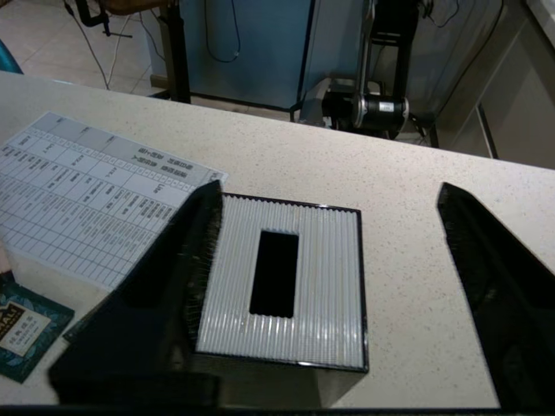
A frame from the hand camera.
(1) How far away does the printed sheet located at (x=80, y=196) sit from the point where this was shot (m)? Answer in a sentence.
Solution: The printed sheet located at (x=80, y=196) is at a depth of 0.478 m.
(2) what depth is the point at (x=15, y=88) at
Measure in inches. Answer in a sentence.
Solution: The distance between the lens and the point at (x=15, y=88) is 23.1 in.
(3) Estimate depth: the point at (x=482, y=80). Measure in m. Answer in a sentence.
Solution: Looking through the camera, the point at (x=482, y=80) is about 1.401 m away.
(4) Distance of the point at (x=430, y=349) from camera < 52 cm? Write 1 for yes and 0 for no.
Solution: 1
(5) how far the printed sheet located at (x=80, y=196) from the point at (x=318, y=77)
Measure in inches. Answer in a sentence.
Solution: The segment joining the printed sheet located at (x=80, y=196) and the point at (x=318, y=77) has a length of 61.6 in.
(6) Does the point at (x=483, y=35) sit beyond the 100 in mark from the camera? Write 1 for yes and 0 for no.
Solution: 0
